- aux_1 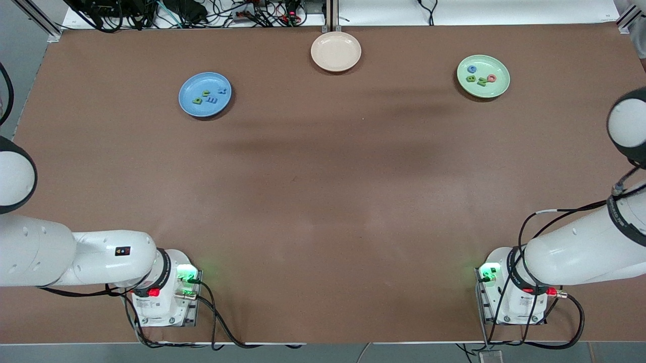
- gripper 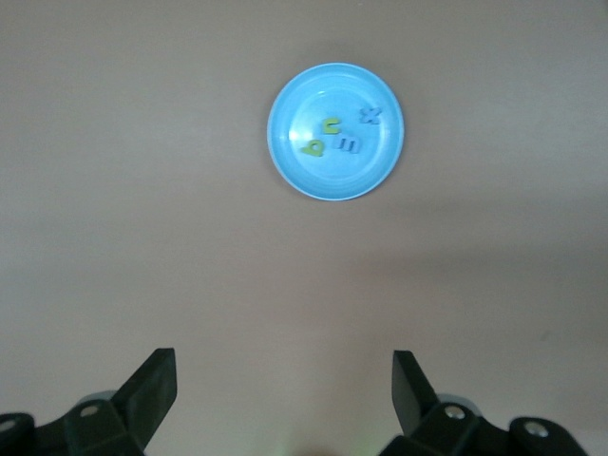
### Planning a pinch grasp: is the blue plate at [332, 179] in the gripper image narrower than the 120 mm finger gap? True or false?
False.

